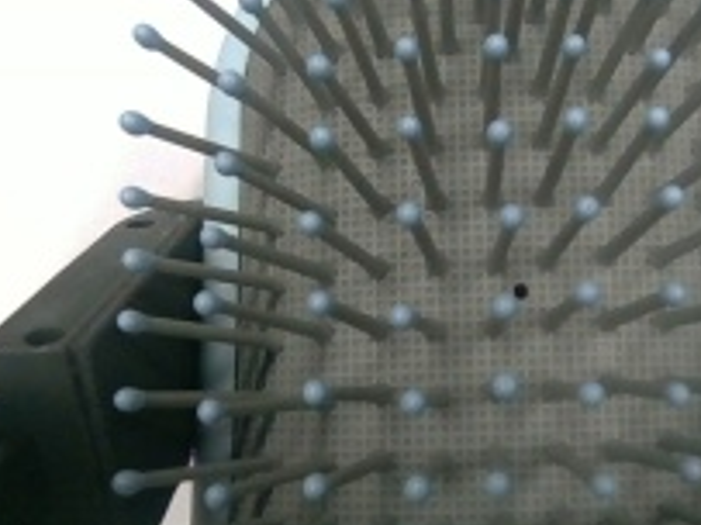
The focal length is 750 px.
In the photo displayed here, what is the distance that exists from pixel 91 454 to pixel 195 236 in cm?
2.9

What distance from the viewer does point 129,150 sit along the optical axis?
0.16m

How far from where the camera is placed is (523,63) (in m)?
0.09

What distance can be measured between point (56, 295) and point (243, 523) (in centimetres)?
3.3

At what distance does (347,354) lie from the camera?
3.64 inches

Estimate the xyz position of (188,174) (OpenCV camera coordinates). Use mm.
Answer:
(-31, -17, 156)

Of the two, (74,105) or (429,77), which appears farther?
(74,105)

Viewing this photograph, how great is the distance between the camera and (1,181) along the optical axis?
162mm

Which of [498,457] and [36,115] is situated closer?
[498,457]

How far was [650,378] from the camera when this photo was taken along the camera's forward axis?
0.283ft

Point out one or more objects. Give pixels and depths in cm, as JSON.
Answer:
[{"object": "pale blue hairbrush", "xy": [509, 336], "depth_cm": 8.9}]

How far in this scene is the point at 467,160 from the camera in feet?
0.31

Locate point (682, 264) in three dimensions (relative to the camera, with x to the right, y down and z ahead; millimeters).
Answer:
(42, 0, 90)

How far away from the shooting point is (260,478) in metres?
0.09

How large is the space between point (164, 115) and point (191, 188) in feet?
0.05

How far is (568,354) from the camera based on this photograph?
8.8 cm

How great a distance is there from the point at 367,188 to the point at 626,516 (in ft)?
0.16
